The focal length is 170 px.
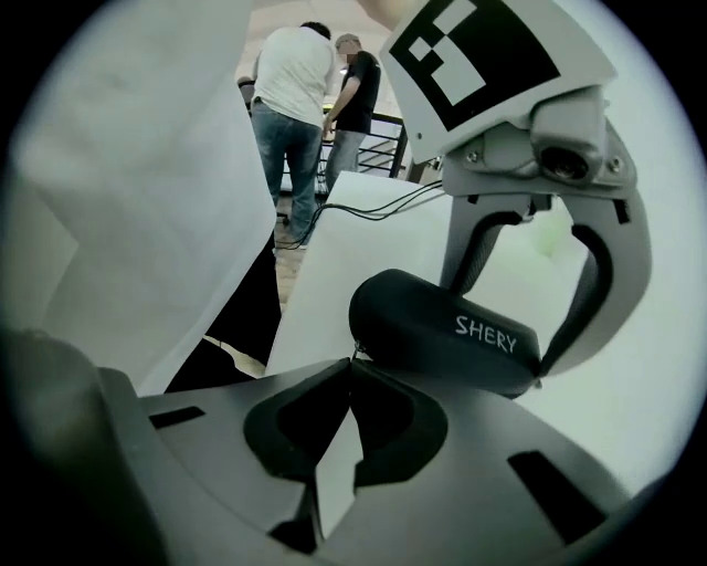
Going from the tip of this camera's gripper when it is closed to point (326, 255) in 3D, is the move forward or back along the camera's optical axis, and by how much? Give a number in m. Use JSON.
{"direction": "forward", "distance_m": 0.081}

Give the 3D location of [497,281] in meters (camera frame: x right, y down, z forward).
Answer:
(0.217, 0.004, 0.205)

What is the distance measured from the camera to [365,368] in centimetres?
9.3

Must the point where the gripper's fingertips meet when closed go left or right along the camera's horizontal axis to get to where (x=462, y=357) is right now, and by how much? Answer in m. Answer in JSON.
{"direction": "right", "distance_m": 0.078}

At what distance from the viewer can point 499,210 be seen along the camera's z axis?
67mm

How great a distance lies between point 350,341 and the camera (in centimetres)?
12.9

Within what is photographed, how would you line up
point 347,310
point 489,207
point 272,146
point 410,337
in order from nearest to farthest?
1. point 489,207
2. point 410,337
3. point 347,310
4. point 272,146

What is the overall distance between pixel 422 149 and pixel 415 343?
112mm

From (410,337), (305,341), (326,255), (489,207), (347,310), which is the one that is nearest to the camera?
(489,207)

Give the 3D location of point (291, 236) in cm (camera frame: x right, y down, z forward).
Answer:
(-50.9, -35.0, 130.0)

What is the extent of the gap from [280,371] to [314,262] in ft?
0.369

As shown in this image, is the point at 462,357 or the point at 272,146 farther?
the point at 272,146

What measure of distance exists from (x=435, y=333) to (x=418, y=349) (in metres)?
0.016

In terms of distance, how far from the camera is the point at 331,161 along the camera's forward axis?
1007mm

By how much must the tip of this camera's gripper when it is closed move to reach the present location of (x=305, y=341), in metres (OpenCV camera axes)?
(-0.030, -0.004, 0.017)

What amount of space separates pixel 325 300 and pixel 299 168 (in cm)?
113.4

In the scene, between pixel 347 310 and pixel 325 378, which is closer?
pixel 325 378

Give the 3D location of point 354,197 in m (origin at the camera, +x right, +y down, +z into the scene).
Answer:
(0.002, -0.154, 0.297)

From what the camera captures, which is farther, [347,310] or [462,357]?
[347,310]

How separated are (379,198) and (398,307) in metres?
0.275

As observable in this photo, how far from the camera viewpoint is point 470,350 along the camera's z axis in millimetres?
90

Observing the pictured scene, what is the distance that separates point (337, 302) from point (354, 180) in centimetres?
32.5

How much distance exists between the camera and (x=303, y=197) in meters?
1.085

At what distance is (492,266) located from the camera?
0.225 metres

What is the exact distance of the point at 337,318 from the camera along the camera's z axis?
14.0cm

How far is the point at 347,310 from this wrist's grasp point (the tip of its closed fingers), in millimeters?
48

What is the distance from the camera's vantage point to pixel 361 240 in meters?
0.214
